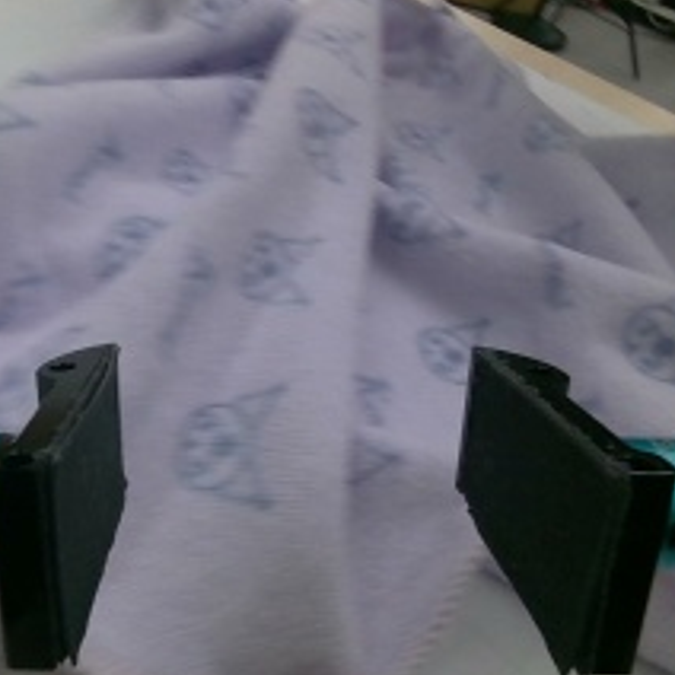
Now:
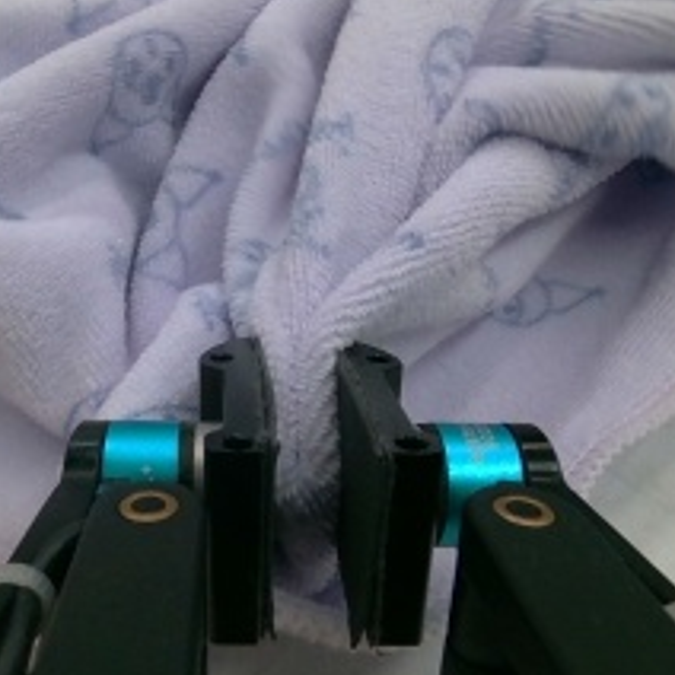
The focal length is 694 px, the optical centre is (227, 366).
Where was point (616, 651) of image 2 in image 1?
on the gripper
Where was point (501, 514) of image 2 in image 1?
on the gripper
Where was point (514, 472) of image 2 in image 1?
on the gripper
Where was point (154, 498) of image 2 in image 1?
on the gripper
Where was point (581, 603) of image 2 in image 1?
on the gripper
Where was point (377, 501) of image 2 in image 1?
on the gripper
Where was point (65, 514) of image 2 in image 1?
on the gripper
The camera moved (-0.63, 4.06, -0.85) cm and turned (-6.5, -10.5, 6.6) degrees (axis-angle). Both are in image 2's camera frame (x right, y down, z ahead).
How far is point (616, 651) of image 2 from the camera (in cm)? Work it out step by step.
Match in image 1: it moves with the camera, so can't triangulate
Depth by eye: about 5.3 cm
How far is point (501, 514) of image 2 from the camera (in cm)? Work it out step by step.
Match in image 1: it moves with the camera, so can't triangulate
Depth by eye: about 6.9 cm
